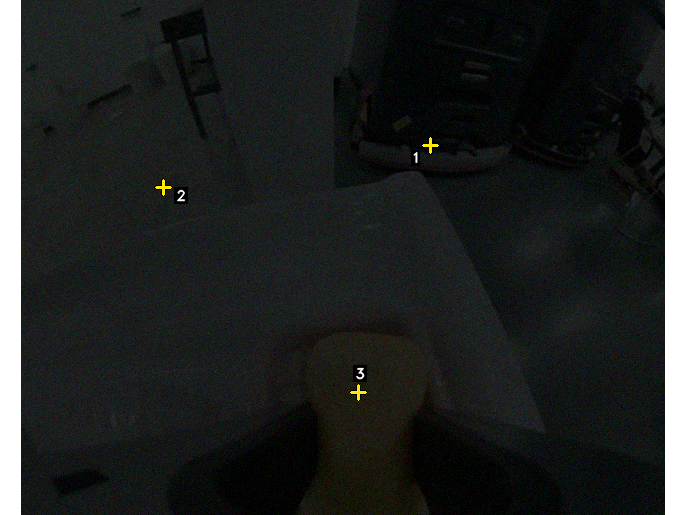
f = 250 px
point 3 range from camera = 81 mm
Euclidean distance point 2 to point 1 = 1583 mm
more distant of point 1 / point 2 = point 2
